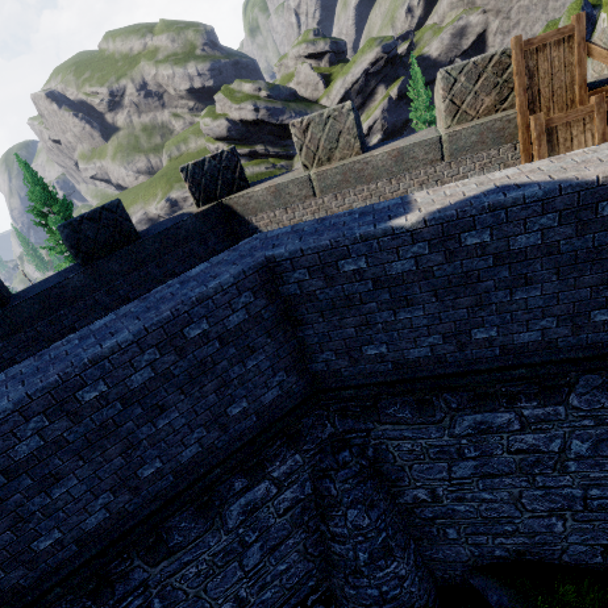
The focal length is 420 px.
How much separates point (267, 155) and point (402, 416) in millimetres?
58831

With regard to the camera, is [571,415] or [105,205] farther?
[105,205]

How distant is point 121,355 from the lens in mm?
5175

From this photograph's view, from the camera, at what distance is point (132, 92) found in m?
78.2

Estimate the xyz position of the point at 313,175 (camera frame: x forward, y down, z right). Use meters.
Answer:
(9.38, -2.73, 0.19)

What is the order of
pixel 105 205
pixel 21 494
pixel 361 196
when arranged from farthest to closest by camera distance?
pixel 361 196
pixel 105 205
pixel 21 494

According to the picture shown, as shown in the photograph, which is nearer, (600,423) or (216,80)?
(600,423)

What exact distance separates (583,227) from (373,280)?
255cm

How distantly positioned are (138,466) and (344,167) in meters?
7.00

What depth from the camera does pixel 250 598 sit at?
8282 mm

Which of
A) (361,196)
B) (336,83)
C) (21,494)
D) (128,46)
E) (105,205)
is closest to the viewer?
(21,494)

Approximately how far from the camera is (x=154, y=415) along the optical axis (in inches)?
221

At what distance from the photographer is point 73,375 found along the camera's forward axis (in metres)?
4.90

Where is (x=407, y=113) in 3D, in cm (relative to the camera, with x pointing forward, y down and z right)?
(6334, -2684, 1455)

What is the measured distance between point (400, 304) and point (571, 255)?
7.04ft

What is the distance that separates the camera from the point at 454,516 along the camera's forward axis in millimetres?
9278

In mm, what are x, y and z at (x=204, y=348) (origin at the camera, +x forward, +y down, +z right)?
(5812, 632, -1403)

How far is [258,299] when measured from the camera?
6.13 meters

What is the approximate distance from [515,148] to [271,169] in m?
54.8

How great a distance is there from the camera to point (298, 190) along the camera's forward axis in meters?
9.58

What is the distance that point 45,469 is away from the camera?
195 inches

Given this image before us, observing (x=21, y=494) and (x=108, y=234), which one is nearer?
(x=21, y=494)

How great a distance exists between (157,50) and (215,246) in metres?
85.7
